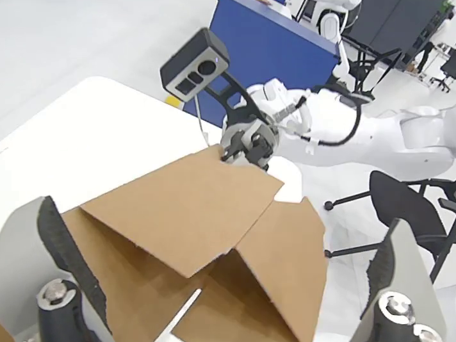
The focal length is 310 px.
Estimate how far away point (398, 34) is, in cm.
476.8
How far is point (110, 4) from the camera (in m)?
2.83
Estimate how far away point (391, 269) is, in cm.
9.7
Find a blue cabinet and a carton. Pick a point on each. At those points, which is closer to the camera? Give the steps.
Blue cabinet: at (266, 36), depth ≈ 140.4 cm
Carton: at (189, 234), depth ≈ 16.8 cm
Depths: 16.8 < 140.4
Answer: carton
